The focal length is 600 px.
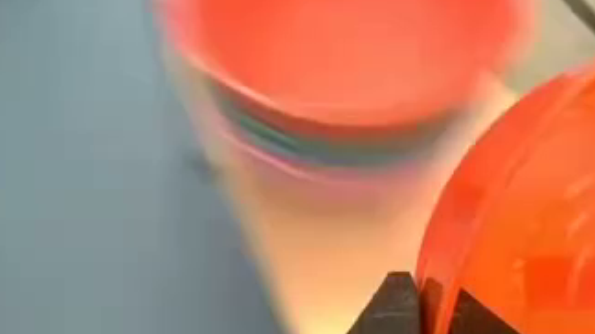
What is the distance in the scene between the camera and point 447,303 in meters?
0.08

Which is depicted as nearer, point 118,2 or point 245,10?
point 245,10

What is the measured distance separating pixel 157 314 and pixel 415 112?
30.2 cm

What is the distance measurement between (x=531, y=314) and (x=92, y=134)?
49.4 centimetres

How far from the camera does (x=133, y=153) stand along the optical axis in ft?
1.82

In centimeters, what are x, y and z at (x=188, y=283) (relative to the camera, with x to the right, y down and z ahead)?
(-8.6, 9.3, 48.2)

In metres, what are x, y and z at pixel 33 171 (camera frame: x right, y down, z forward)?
(-0.224, 0.005, 0.537)

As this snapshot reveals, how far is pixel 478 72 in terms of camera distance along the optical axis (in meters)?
0.25

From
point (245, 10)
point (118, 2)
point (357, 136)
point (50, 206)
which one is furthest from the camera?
point (118, 2)

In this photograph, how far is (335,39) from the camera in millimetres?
317

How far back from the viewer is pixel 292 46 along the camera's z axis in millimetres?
317

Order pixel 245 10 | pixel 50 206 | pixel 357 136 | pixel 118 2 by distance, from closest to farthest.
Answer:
pixel 357 136, pixel 245 10, pixel 50 206, pixel 118 2

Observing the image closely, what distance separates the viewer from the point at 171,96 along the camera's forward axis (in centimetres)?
59.9

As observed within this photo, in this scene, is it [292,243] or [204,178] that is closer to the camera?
[292,243]

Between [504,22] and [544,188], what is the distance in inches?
6.05

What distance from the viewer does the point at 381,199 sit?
1.192 ft

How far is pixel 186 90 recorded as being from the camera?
605 millimetres

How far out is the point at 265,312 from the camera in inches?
18.56

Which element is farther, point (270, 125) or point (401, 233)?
point (401, 233)

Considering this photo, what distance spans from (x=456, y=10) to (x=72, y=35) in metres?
0.47

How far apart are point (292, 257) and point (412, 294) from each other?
0.25 m

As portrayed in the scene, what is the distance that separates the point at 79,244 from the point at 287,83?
273 mm

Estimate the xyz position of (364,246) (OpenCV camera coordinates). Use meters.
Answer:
(0.040, 0.047, 0.346)
